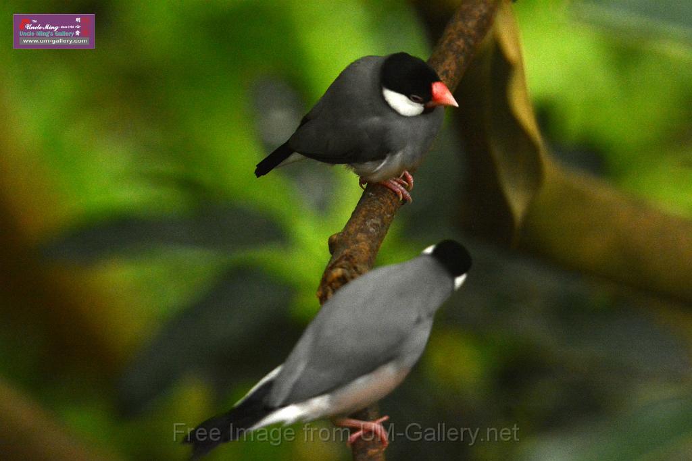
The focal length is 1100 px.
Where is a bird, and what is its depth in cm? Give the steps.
Pixel: (372, 121)
Opposite edges: (256, 175), (447, 88)
Span in pixels = √((447 - 256)² + (175 - 88)²) = 210 px
Actual span ≈ 10.0 cm
Depth = focal length · actual span / span in pixels = 1100 · 10.0 / 210 = 52.4 cm
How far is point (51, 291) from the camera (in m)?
0.760
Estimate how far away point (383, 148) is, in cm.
52.3
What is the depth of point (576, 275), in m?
0.684
